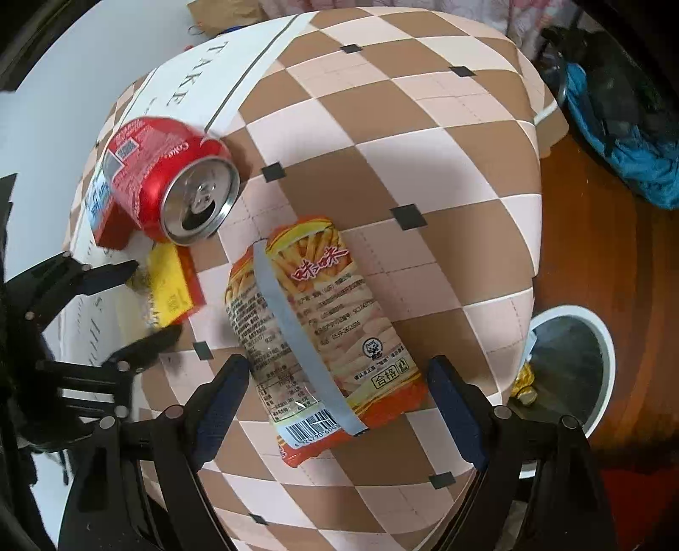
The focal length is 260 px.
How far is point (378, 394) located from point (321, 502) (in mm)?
97

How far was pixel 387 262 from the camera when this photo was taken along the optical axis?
123 millimetres

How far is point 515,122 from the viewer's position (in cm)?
10.6

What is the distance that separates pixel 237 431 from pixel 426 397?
0.119 metres

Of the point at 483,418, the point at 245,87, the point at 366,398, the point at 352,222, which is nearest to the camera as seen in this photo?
the point at 483,418

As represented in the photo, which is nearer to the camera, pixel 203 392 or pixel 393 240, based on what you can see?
pixel 203 392

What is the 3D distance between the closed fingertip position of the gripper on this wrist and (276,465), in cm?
8.6

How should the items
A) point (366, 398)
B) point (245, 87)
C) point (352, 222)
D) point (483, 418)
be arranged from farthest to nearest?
point (245, 87)
point (352, 222)
point (366, 398)
point (483, 418)

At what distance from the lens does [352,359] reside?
11.0 centimetres

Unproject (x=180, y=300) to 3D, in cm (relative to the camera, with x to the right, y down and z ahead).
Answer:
(-9.9, 0.8, 14.4)

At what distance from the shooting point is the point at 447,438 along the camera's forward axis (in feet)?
0.367

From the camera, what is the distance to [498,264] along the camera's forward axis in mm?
109

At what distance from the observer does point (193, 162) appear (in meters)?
0.103

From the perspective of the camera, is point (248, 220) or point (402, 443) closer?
point (402, 443)

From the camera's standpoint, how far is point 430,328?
0.384 ft

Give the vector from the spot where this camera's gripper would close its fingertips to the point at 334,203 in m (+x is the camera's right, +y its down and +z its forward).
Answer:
(-0.003, -0.080, 0.001)

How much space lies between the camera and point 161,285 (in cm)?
14.8

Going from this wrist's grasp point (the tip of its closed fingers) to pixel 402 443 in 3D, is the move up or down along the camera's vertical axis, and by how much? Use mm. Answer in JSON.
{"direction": "down", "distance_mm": 45}

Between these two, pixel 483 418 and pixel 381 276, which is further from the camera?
pixel 381 276

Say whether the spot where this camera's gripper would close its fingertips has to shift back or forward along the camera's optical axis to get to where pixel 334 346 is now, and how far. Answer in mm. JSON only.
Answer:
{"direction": "back", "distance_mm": 19}

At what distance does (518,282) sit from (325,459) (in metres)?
0.142

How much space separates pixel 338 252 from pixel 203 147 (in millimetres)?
91

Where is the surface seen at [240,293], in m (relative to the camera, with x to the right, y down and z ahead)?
(-0.049, 0.003, 0.126)

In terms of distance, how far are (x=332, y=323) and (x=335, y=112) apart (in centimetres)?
12.4

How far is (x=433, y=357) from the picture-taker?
0.381 ft

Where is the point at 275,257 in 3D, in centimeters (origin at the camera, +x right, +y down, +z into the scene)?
(-2.9, -1.4, 11.8)

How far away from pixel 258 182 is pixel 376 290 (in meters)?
0.094
